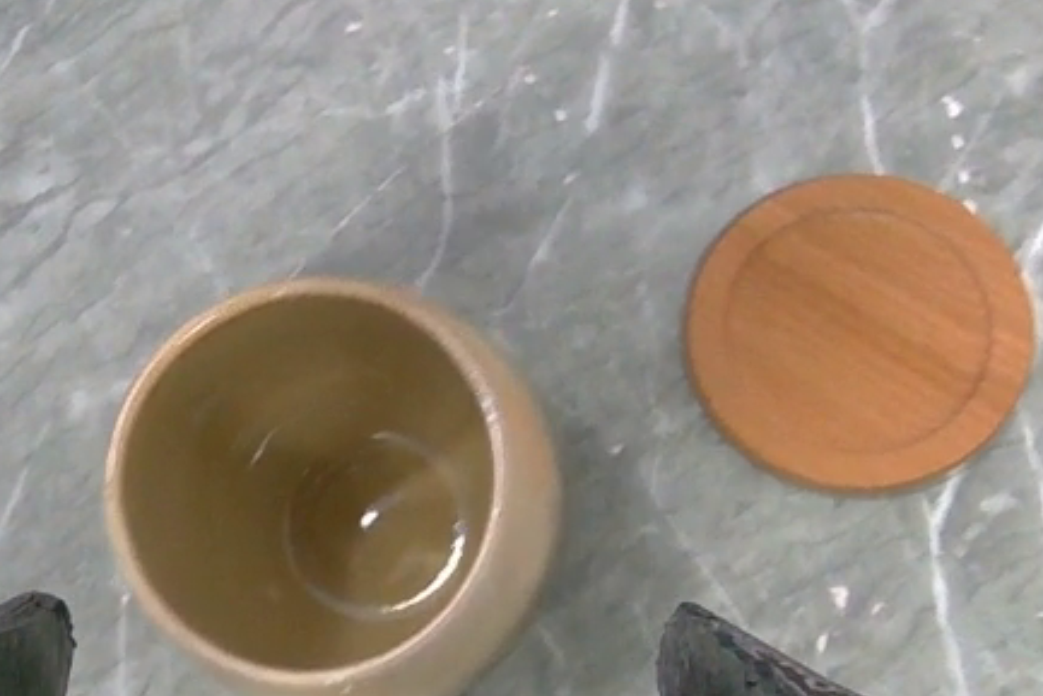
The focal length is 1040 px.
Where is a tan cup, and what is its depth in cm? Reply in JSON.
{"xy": [328, 466], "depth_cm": 29.6}
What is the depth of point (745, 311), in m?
0.289
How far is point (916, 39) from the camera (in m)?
0.299
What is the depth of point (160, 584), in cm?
21.6
